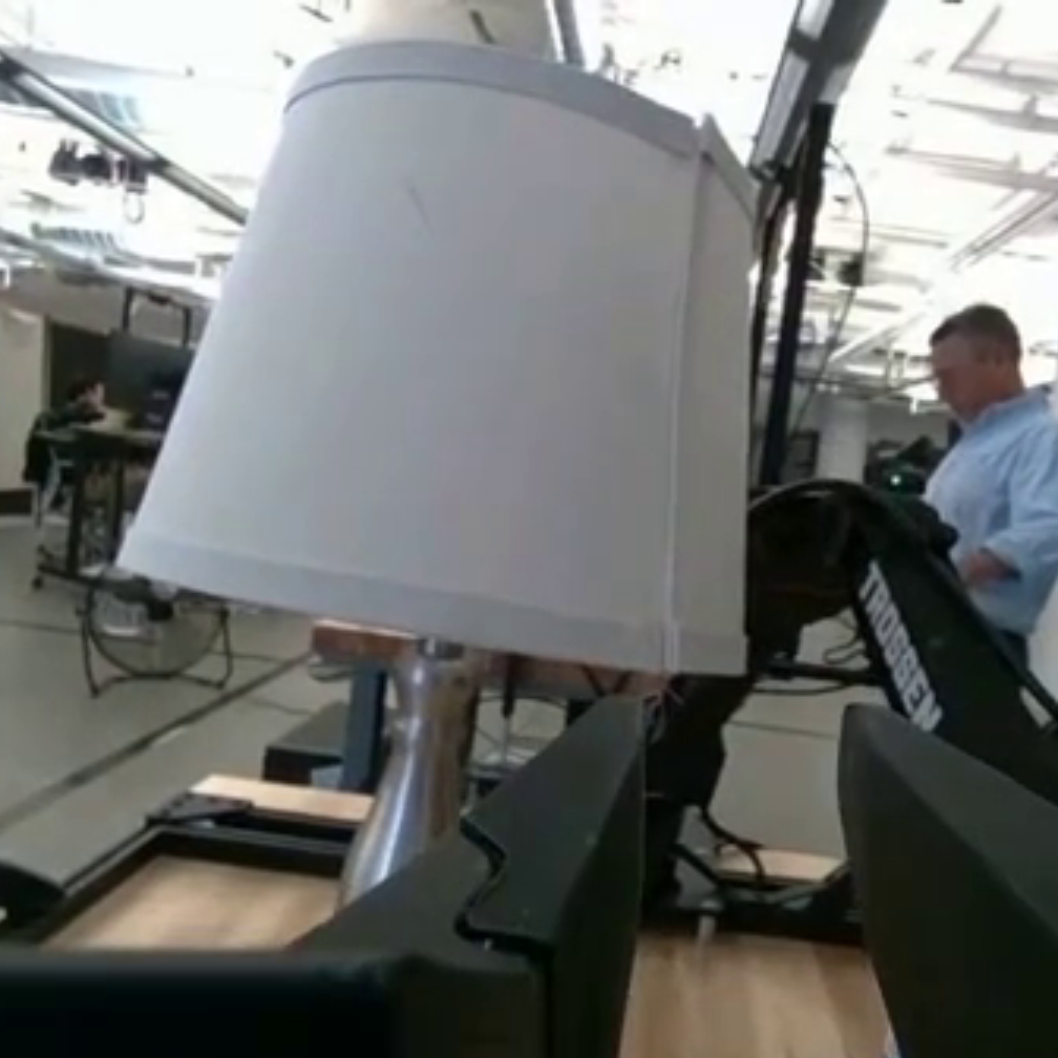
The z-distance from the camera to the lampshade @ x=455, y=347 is 333 mm.
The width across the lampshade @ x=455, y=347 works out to 194 mm.
